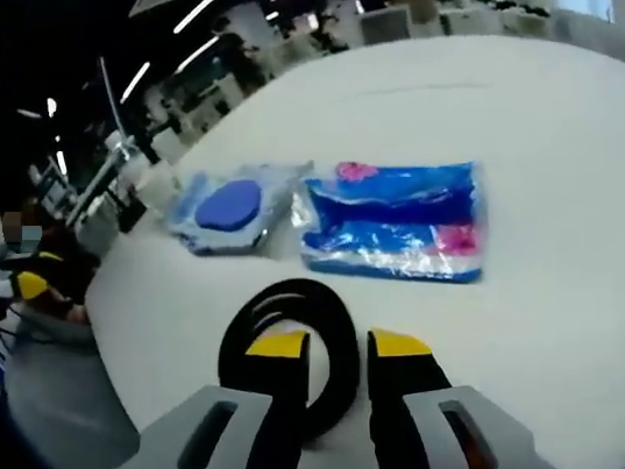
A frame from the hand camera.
### For this image, determine the depth of the point at x=241, y=140. Tell me briefly.
Maybe 0.461 m.

### In this photo, does the point at x=373, y=170 lie less than 0.43 m from the point the shot was taken from? (yes/no)
yes

### Can you tell how far the point at x=125, y=242 is from the camera? Tell me briefly.
I'd say 0.422 m.

### How far does the small packet located at x=395, y=221 lie from the point of view of this shot? Tell me briefly.
The small packet located at x=395, y=221 sits about 0.161 m away.

### Which is at less depth: the point at x=318, y=51 or the point at x=256, y=317? Tell me briefly.
That's the point at x=256, y=317.

### Estimate how far the small packet located at x=395, y=221 lies from the point at x=373, y=170 in the physical scene. Tell me briefly.
It's about 0.072 m.

### What's the depth to the point at x=430, y=319? Tell me briefly.
Roughly 0.123 m from the viewpoint.

### Less than 1.6 m from the camera: is that where the point at x=157, y=91 is? (yes/no)
no

